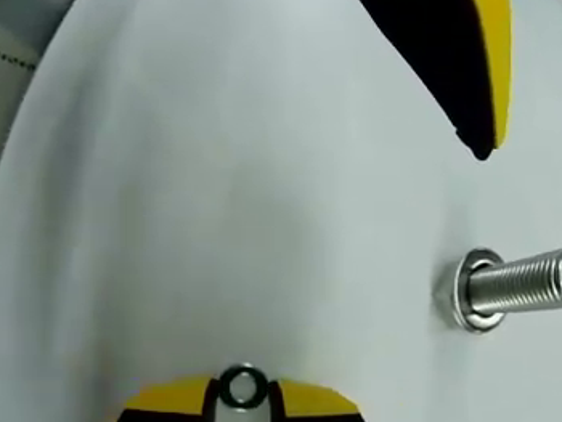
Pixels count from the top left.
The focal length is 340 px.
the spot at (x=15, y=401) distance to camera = 3.8in
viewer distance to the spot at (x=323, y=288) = 5.2in
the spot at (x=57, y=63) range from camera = 5.9in
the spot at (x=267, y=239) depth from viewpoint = 5.3in
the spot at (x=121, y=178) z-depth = 5.3in
